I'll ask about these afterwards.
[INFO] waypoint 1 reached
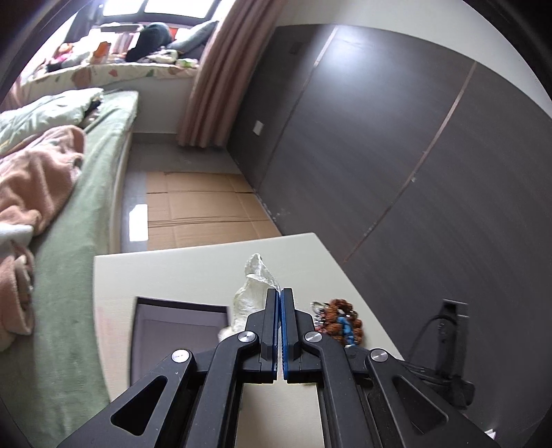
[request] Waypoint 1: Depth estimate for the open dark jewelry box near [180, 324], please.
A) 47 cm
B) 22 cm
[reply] B) 22 cm
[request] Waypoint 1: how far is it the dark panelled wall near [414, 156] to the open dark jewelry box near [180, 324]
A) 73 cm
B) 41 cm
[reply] A) 73 cm
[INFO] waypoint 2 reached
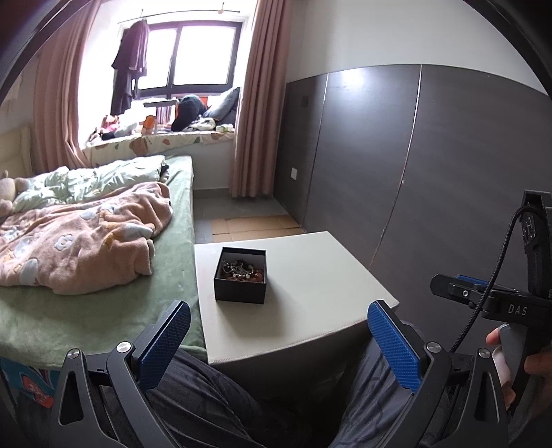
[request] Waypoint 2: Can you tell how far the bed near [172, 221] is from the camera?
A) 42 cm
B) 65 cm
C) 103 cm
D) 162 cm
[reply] B) 65 cm
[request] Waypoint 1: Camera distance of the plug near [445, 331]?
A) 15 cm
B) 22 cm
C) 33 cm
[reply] A) 15 cm
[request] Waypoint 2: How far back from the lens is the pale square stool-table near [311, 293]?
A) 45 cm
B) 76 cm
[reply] A) 45 cm
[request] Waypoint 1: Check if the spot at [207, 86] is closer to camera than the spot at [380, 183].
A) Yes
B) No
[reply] B) No
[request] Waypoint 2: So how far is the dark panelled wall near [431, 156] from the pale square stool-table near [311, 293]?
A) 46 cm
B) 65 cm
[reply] B) 65 cm
